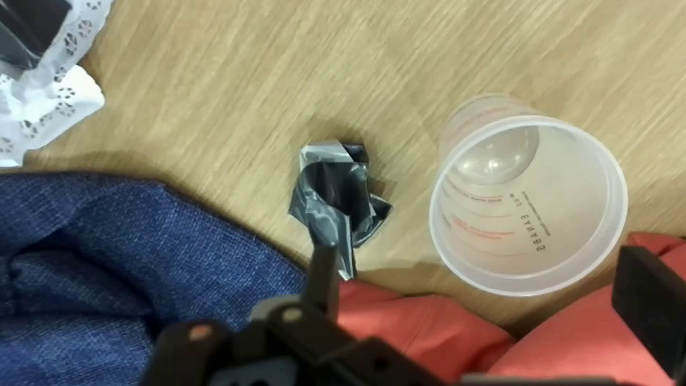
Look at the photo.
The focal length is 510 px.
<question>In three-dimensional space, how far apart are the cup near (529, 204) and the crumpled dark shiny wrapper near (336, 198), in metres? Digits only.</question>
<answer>0.125</answer>
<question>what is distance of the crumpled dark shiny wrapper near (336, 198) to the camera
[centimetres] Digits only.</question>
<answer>34.0</answer>
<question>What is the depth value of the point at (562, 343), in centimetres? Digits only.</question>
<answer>33.4</answer>
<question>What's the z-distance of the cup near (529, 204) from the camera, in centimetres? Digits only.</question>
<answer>31.9</answer>
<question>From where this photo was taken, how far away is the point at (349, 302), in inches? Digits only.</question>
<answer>15.1</answer>
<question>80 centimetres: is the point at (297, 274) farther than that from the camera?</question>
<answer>no</answer>
